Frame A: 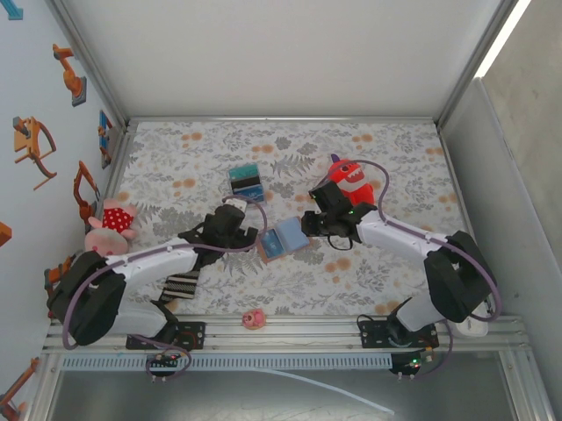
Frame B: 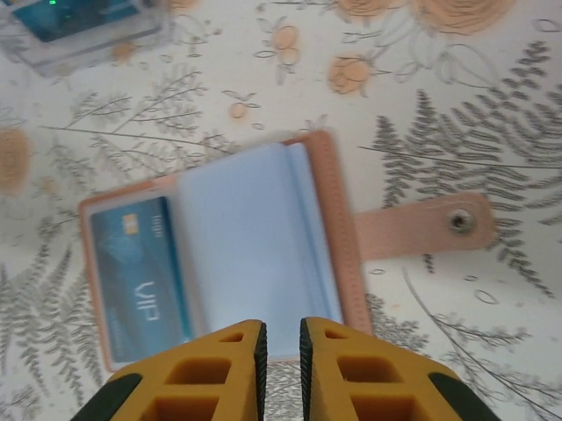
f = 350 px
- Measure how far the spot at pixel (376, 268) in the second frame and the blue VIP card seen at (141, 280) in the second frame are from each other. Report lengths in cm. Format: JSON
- {"estimate_cm": 12.5}
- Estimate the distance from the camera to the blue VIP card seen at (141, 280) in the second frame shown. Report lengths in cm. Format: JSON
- {"estimate_cm": 19.0}
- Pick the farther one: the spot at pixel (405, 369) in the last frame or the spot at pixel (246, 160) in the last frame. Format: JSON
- {"estimate": "spot at pixel (246, 160) in the last frame"}
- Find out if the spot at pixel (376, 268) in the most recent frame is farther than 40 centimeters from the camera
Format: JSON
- {"estimate": false}
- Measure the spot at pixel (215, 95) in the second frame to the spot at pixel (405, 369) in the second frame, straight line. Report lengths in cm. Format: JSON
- {"estimate_cm": 16.1}
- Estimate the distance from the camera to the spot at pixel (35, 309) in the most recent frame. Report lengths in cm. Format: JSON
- {"estimate_cm": 23.1}
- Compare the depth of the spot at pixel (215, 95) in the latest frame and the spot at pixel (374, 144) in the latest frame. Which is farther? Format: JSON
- {"estimate": "spot at pixel (215, 95) in the latest frame"}
